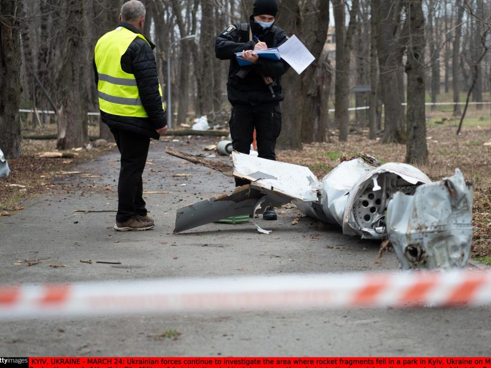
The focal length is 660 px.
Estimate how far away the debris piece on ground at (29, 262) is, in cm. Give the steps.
Edges: (13, 262), (46, 261)
Actual span ≈ 25.7 cm
Apparent span = √((46 − 13)² + (262 − 261)²) = 33 px
Depth = focal length × actual span ÷ apparent span = 660 × 25.7 ÷ 33 = 514.0 cm
